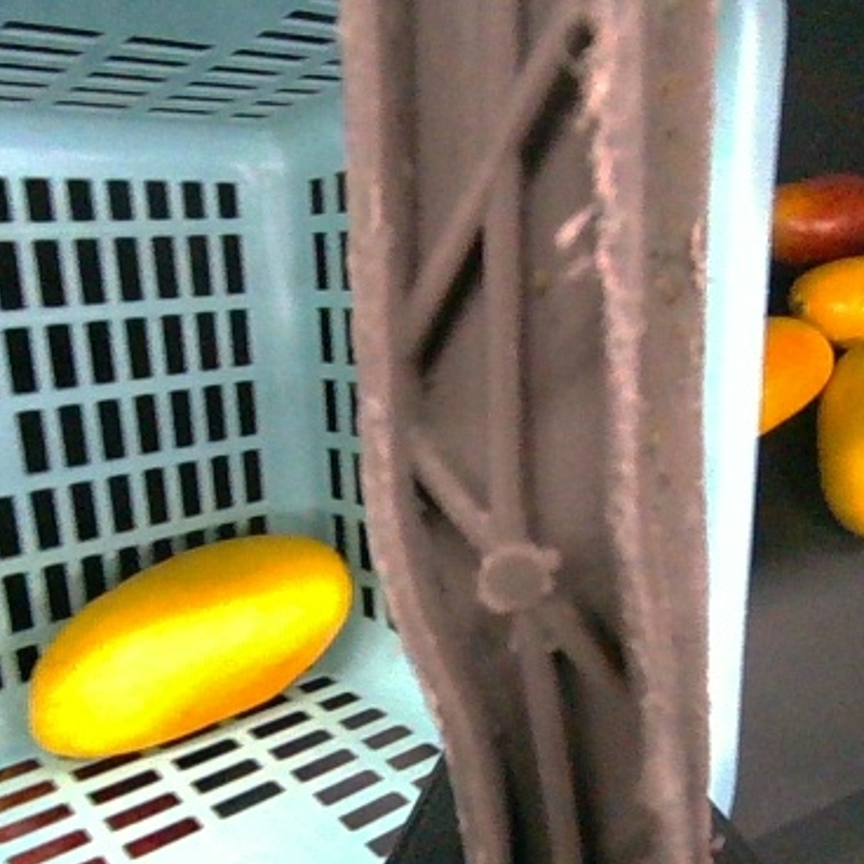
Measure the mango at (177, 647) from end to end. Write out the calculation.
Real size ≈ 11.4 cm
Edges: (28, 707), (351, 578)
Apparent size = √((351 - 28)² + (707 - 578)²) = 348 px
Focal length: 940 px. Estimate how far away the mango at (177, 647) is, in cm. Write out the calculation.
Depth = focal length · real size / apparent size = 940 · 11.4 / 348 = 30.8 cm
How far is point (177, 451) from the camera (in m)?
0.333
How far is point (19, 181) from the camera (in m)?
0.288
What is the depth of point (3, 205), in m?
0.288
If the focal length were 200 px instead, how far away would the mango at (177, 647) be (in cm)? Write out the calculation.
Depth = focal length · real size / apparent size = 200 · 11.4 / 348 = 6.6 cm
